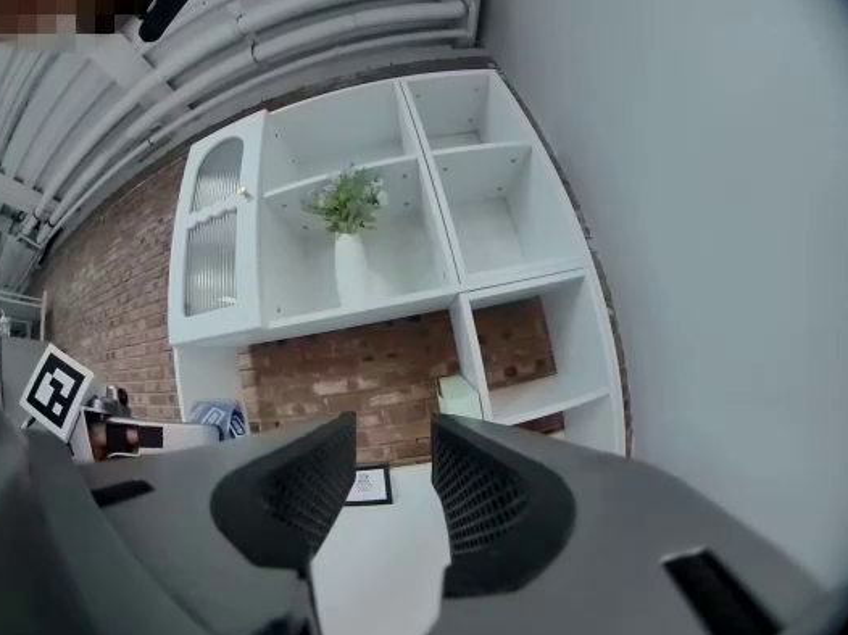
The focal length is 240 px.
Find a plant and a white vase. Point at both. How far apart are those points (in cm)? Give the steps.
Plant: pixel (349, 200), depth ≈ 51.5 cm
White vase: pixel (349, 252), depth ≈ 54.9 cm
Difference in the image plane ≈ 11.1 cm
Depth difference = 54.9 - 51.5 = 3.4 cm
Distance = √(difference in the image plane² + depth difference²) = √(11.1² + 3.4²) = 11.6 cm
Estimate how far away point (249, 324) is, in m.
0.464
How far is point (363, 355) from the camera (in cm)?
76.9
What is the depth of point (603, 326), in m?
0.410
